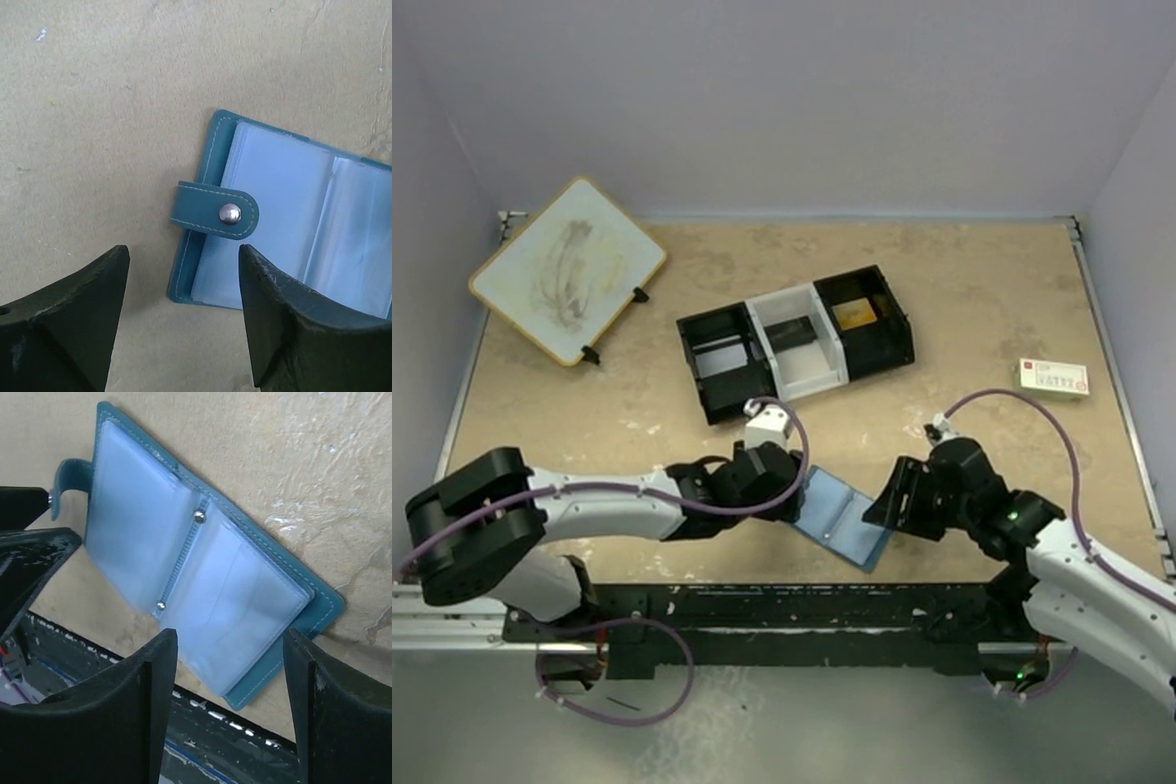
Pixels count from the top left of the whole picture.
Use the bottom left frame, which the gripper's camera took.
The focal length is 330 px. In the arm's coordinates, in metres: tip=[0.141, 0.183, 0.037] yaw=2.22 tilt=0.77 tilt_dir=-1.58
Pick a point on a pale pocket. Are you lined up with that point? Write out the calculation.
Pale pocket: pixel (240, 608)
Spot straight below the gripper: (252, 619)
Gap right in the picture ≈ -0.008 m
Gap up in the picture ≈ 0.003 m
Picture right, in the arm's axes = (cos(yaw), sin(yaw)) = (cos(2.22), sin(2.22)) = (-0.605, 0.797)
Picture up, in the arm's axes = (-sin(yaw), cos(yaw)) = (-0.797, -0.605)
Move = gap right * picture right + gap up * picture up = -0.008 * (-0.605, 0.797) + 0.003 * (-0.797, -0.605) = (0.002, -0.008) m
Goal = tip + move = (0.141, 0.183) + (0.002, -0.008) = (0.143, 0.175) m
Distance to move = sqrt(0.002^2 + (-0.008)^2) = 0.008 m
Lined up (within 0.02 m)? 0.008 < 0.02, so yes
